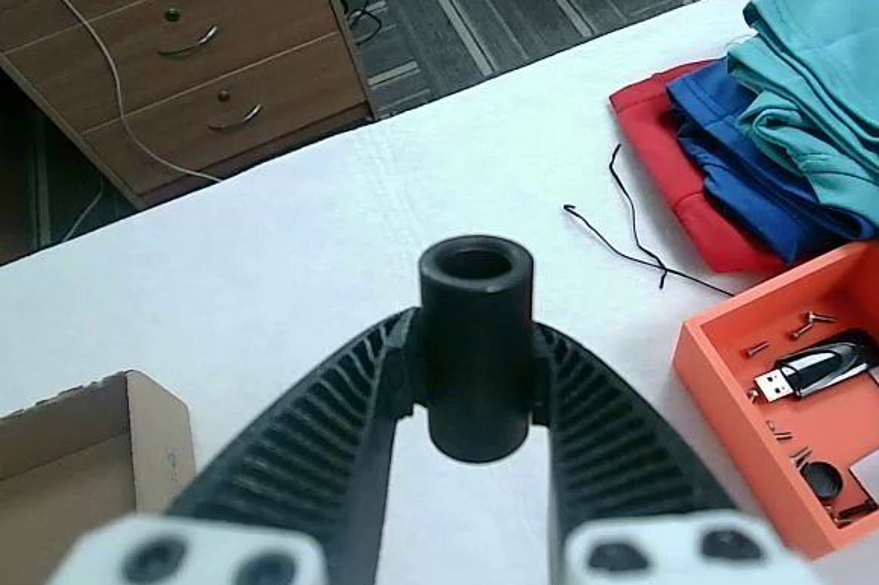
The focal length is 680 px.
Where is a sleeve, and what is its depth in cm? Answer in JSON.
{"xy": [476, 329], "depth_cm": 12.0}
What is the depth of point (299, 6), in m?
1.126
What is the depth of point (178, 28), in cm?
107.4
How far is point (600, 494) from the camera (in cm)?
8.8
